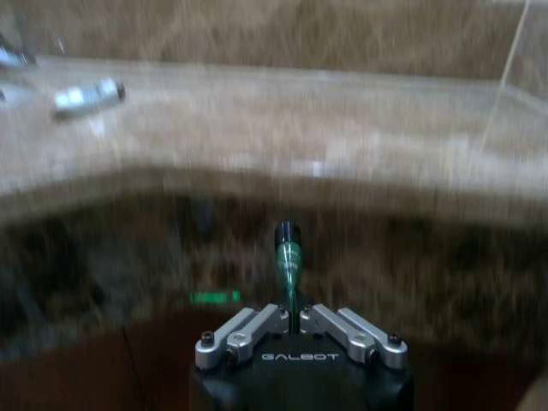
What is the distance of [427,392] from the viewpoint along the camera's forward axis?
0.51 meters

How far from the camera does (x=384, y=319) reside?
13.75 inches

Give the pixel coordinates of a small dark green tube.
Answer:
[287,257]

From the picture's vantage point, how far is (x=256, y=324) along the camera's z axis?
0.14 meters
